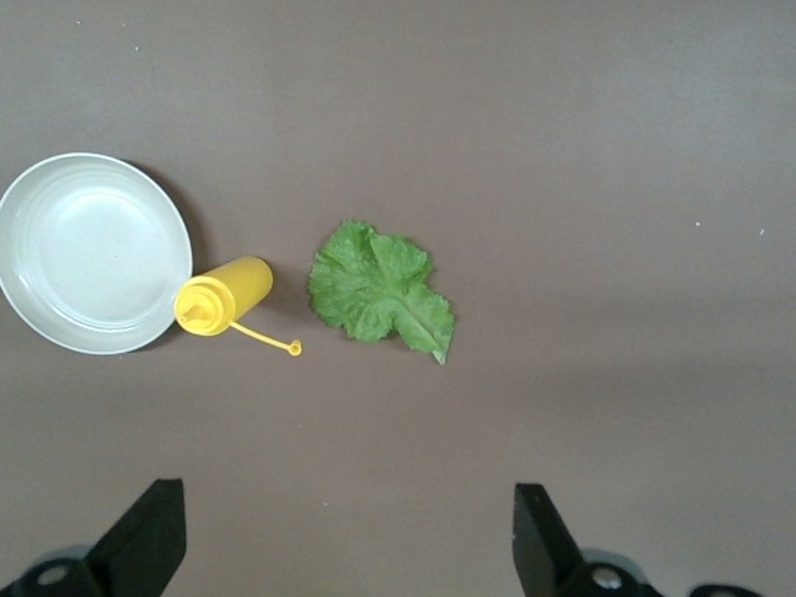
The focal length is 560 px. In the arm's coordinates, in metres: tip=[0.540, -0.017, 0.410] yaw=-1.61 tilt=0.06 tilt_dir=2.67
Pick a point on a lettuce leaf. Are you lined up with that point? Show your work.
Lettuce leaf: at (369, 292)
Going straight down, the gripper lands at: (387, 283)
Gap right in the picture: about -0.018 m
Gap up in the picture: about -0.009 m
Picture right, in the arm's axes = (cos(yaw), sin(yaw)) = (cos(-1.61), sin(-1.61)) = (-0.039, -0.999)
Picture up, in the arm's axes = (-sin(yaw), cos(yaw)) = (0.999, -0.039)
Move = gap right * picture right + gap up * picture up = -0.018 * (-0.039, -0.999) + (-0.009) * (0.999, -0.039) = (-0.008, 0.018) m
Target = tip + move = (0.540, -0.017) + (-0.008, 0.018) = (0.532, 0.001) m
Distance to move = sqrt((-0.008)^2 + 0.018^2) = 0.01970 m
Lined up (within 0.02 m)? 0.01970 < 0.02, so yes
